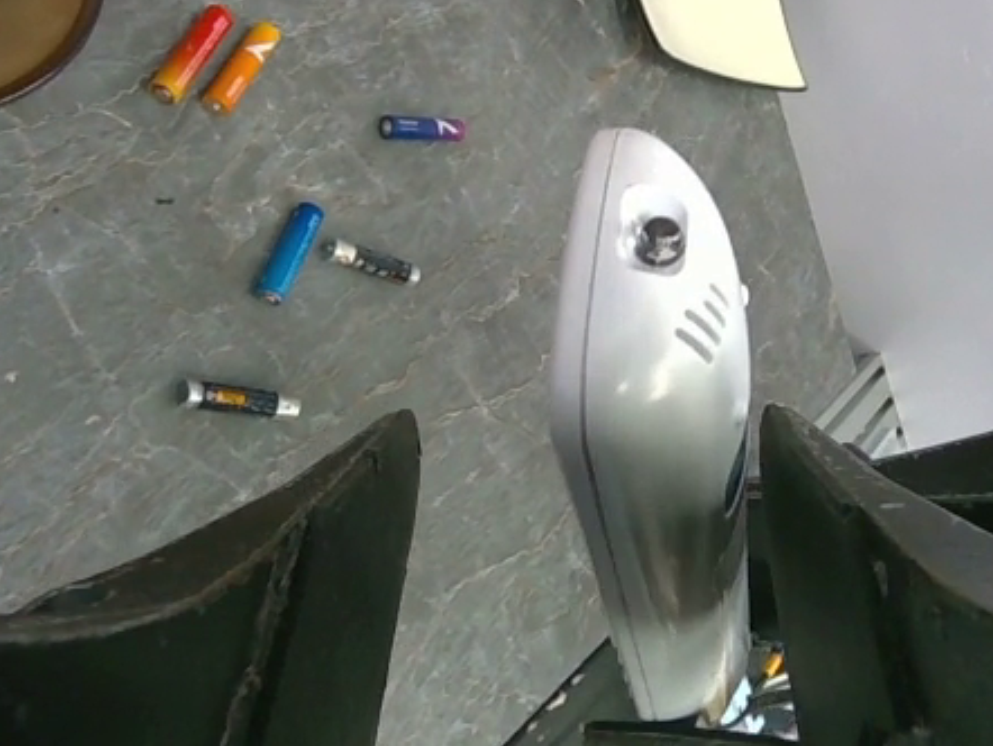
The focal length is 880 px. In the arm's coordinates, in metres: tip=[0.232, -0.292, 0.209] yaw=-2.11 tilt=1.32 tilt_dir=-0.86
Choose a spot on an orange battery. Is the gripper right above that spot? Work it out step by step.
Orange battery: at (239, 70)
Where the gripper would land: (97, 510)
Offset right in the image: about 0.019 m
Offset up in the image: about 0.158 m
Image right, in the arm's axes = (cos(yaw), sin(yaw)) = (cos(-2.11), sin(-2.11)) = (-0.513, -0.858)
Image up, in the arm's axes = (-sin(yaw), cos(yaw)) = (0.858, -0.513)
Move = offset right * image right + offset up * image up = 0.019 * (-0.513, -0.858) + 0.158 * (0.858, -0.513) = (0.126, -0.097) m
Target = tip + move = (0.232, -0.292) + (0.126, -0.097) = (0.358, -0.389) m
Length of the move = sqrt(0.126^2 + (-0.097)^2) = 0.159 m
Lined up (within 0.02 m)? 0.159 >= 0.02, so no
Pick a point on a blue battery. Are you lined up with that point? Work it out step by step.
Blue battery: at (295, 246)
Where the gripper would land: (97, 510)
Offset right in the image: about 0.051 m
Offset up in the image: about 0.100 m
Image right, in the arm's axes = (cos(yaw), sin(yaw)) = (cos(-2.11), sin(-2.11)) = (-0.513, -0.858)
Image up, in the arm's axes = (-sin(yaw), cos(yaw)) = (0.858, -0.513)
Move = offset right * image right + offset up * image up = 0.051 * (-0.513, -0.858) + 0.100 * (0.858, -0.513) = (0.060, -0.095) m
Target = tip + move = (0.232, -0.292) + (0.060, -0.095) = (0.292, -0.387) m
Length of the move = sqrt(0.060^2 + (-0.095)^2) = 0.112 m
Lined up (within 0.02 m)? 0.112 >= 0.02, so no
